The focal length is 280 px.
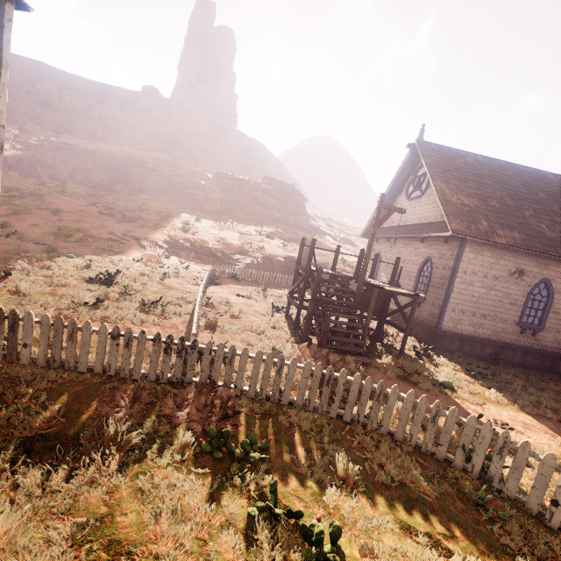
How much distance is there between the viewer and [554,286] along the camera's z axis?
11.9 m

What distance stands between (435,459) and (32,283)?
1291cm

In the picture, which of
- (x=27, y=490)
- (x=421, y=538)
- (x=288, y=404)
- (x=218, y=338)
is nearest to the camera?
(x=27, y=490)

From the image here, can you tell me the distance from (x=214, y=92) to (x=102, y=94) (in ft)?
96.6

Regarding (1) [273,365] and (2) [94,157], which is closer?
(1) [273,365]

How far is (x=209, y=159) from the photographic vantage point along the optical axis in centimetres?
6122

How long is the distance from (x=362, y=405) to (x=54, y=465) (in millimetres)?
4891

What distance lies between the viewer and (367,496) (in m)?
3.93

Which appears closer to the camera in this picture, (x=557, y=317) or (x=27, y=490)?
(x=27, y=490)

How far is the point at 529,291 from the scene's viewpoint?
39.0ft

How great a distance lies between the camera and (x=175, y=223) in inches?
1134

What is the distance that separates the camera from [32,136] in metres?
40.7

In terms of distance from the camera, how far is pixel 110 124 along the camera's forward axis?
5375cm

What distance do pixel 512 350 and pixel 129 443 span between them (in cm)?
1502

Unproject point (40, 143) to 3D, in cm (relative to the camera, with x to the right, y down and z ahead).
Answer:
(-3403, -1947, 3981)

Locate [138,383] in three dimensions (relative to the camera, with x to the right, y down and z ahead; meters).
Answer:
(-2.75, 1.99, 5.41)

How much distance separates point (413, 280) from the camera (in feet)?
47.7

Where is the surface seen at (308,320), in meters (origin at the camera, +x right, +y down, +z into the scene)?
(0.98, 1.37, 9.62)

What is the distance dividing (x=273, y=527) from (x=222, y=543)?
2.01 ft

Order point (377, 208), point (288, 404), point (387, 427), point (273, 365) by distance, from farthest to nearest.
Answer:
point (377, 208) > point (273, 365) > point (288, 404) > point (387, 427)

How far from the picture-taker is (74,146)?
41750 millimetres

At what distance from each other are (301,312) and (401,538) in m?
10.4

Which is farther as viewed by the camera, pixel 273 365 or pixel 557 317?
pixel 557 317
